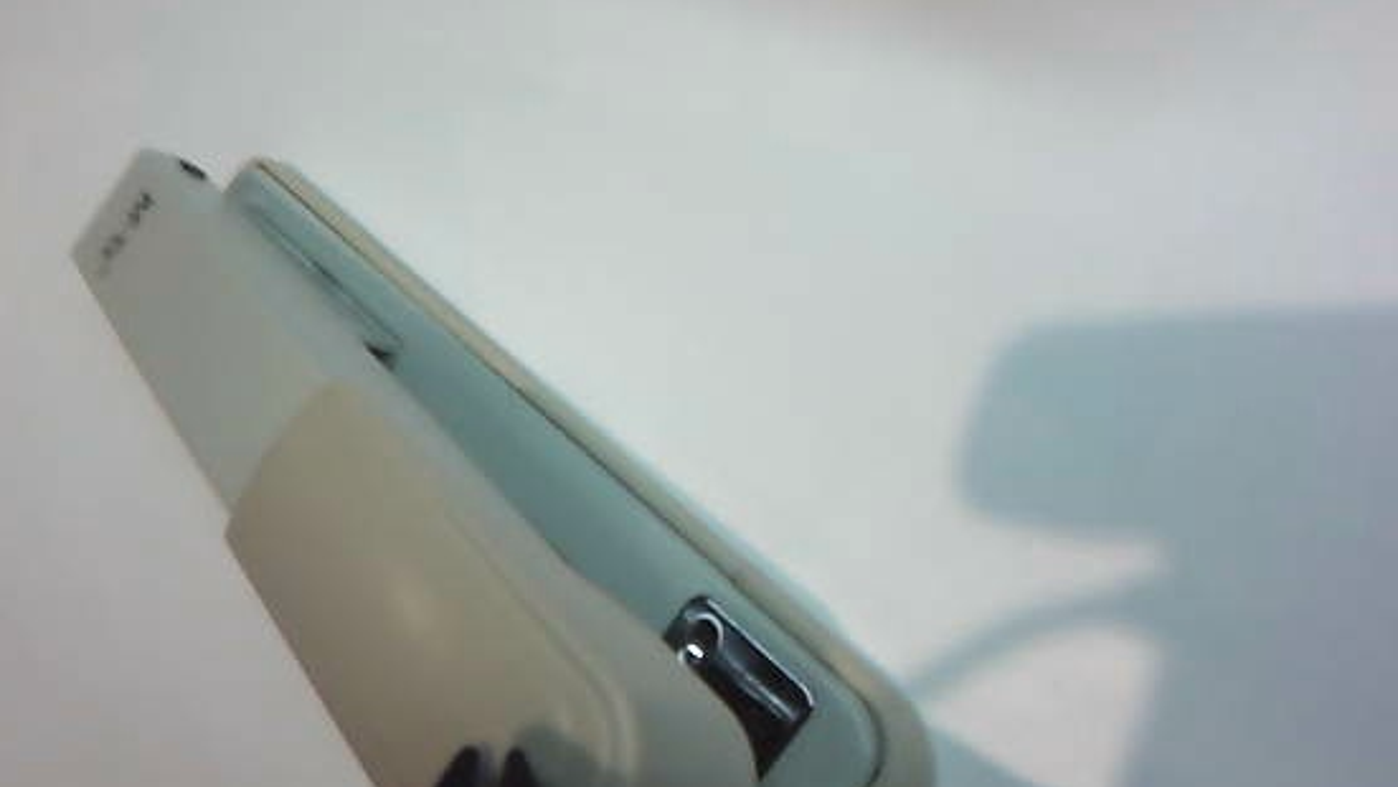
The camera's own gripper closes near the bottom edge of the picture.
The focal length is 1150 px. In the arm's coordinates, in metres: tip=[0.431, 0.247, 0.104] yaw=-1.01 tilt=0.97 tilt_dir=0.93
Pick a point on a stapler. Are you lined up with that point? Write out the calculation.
Stapler: pixel (475, 575)
Going straight down, the gripper lands at: (567, 776)
Offset right in the picture ~ -0.013 m
Offset up in the picture ~ 0.019 m
Picture right, in the arm's axes = (cos(yaw), sin(yaw)) = (cos(-1.01), sin(-1.01)) = (0.532, -0.847)
Picture up, in the arm's axes = (-sin(yaw), cos(yaw)) = (0.847, 0.532)
Move = offset right * picture right + offset up * picture up = -0.013 * (0.532, -0.847) + 0.019 * (0.847, 0.532) = (0.009, 0.021) m
Goal = tip + move = (0.431, 0.247) + (0.009, 0.021) = (0.440, 0.268) m
Length of the move = sqrt(0.009**2 + 0.021**2) = 0.023 m
Lined up (within 0.02 m)? 0.023 >= 0.02, so no
